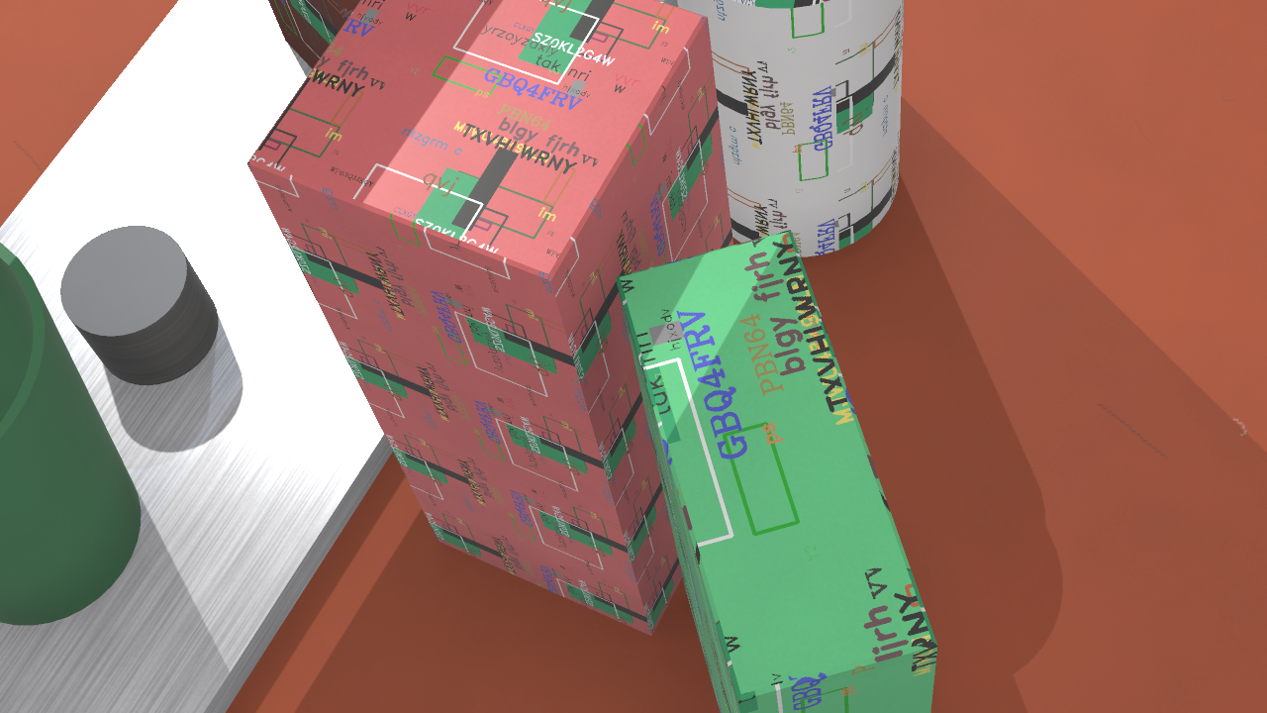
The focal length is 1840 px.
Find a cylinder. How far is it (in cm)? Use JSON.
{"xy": [140, 305], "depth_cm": 55.2}
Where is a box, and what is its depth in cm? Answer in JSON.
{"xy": [508, 261], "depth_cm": 36.0}
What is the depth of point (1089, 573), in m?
0.524
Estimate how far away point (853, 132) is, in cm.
52.8
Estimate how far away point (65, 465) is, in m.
0.484
